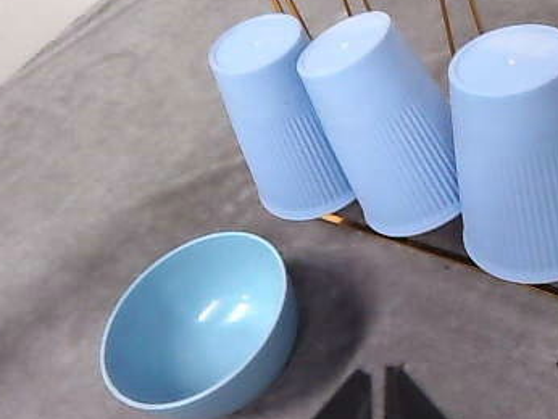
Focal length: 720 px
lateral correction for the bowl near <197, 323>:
left
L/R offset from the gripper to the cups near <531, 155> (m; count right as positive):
0.069
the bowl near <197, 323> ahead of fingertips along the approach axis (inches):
12.2
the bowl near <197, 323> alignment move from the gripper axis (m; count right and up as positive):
-0.115, -0.162
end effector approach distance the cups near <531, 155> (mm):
203
